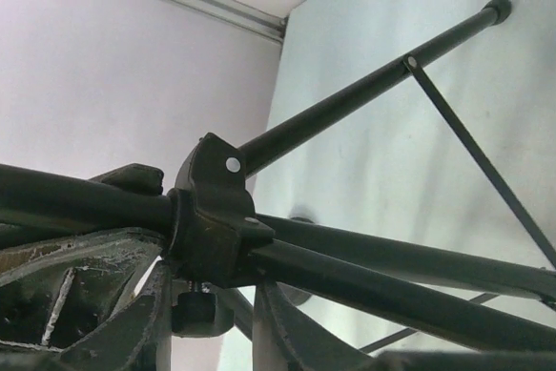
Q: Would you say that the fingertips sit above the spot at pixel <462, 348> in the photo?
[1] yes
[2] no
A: 1
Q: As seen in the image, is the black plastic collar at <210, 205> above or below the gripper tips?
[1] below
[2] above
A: 2
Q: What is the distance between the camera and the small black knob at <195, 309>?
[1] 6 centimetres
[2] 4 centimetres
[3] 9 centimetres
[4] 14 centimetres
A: 4
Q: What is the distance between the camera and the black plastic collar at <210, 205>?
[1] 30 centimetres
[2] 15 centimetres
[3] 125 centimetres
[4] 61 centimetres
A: 2
